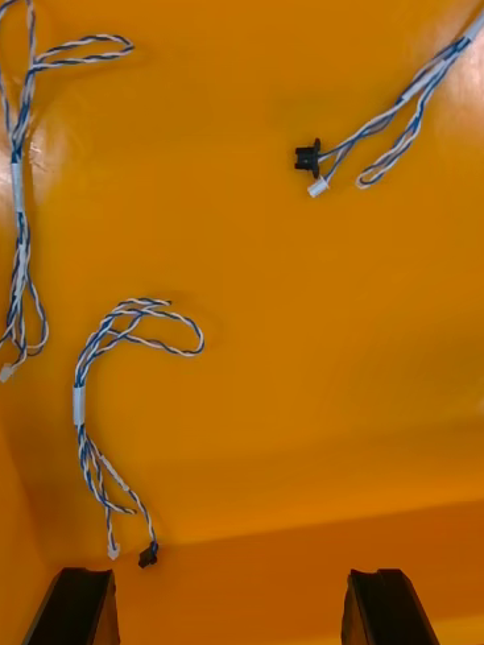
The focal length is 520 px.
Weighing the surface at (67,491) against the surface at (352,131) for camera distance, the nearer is the surface at (352,131).
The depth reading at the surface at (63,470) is 25.7 centimetres.
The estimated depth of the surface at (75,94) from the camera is 20.9 centimetres.
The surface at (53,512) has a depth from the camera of 26.3 centimetres.
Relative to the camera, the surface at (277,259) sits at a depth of 23.1 centimetres.
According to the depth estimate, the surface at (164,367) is 24.3 centimetres from the camera.
